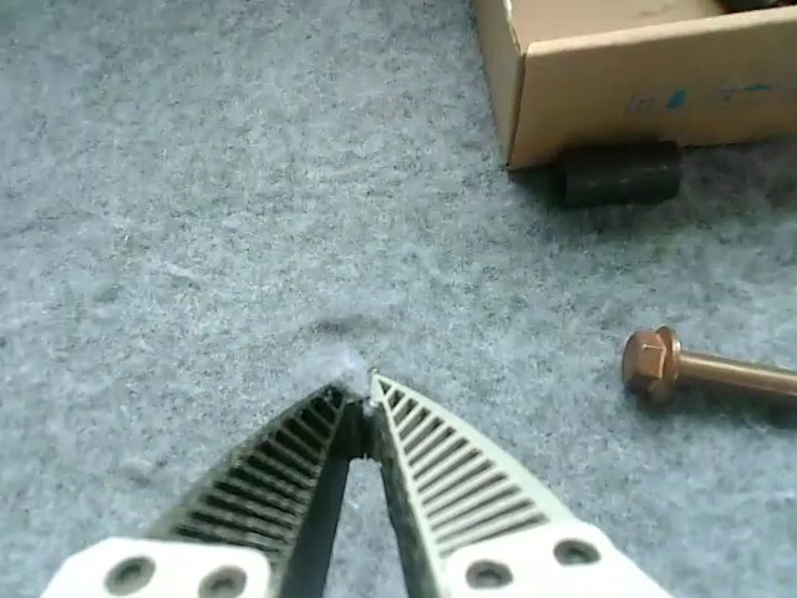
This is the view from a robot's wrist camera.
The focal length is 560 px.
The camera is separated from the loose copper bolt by 14.8 centimeters.
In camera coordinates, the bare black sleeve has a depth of 16.9 centimeters.
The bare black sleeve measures 1.8 centimeters across.
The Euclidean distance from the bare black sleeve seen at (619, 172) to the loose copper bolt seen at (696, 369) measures 6.1 centimeters.
